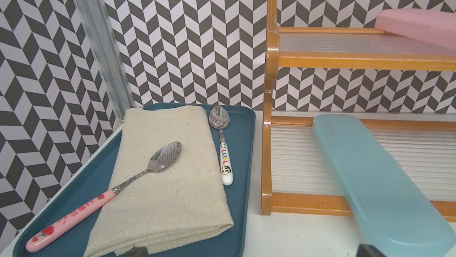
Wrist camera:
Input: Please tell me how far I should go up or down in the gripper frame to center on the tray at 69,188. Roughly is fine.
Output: Down by 12 centimeters
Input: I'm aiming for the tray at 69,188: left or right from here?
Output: Left
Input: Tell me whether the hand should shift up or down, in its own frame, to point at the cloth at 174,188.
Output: Down
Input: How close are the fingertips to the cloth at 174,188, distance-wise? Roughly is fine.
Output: 20 centimeters
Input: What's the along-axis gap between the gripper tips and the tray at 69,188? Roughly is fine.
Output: 17 centimeters
